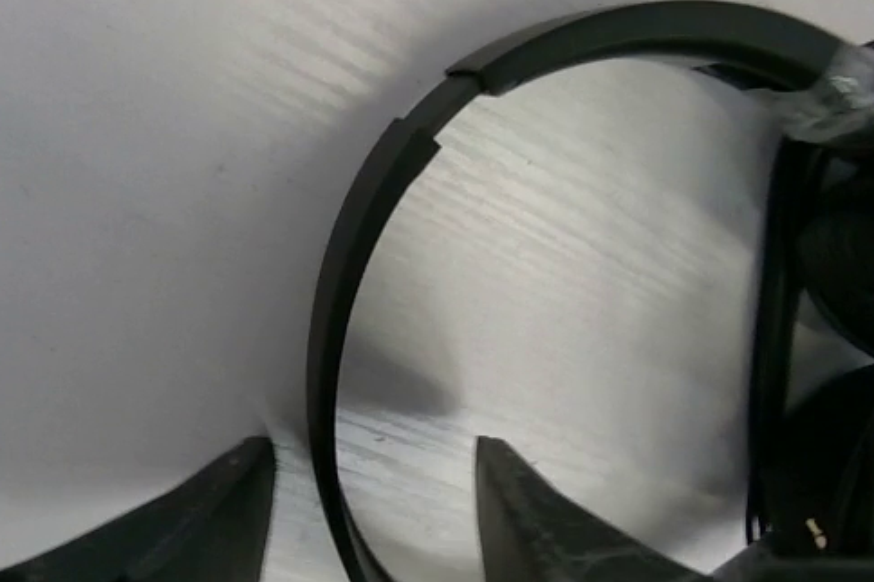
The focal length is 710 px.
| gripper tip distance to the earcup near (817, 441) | 113 millimetres |
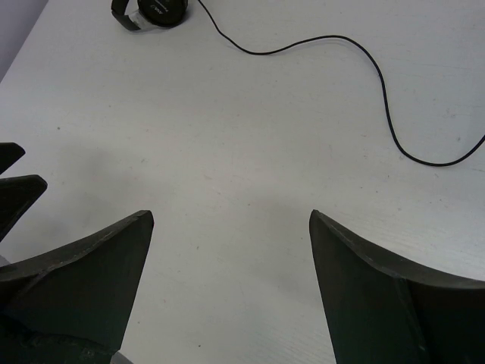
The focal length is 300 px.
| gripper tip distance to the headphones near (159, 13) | 397 millimetres |
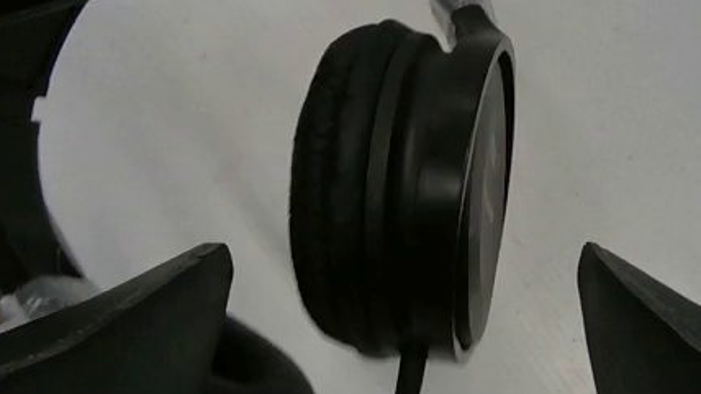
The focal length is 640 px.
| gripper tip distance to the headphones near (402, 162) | 37 millimetres |
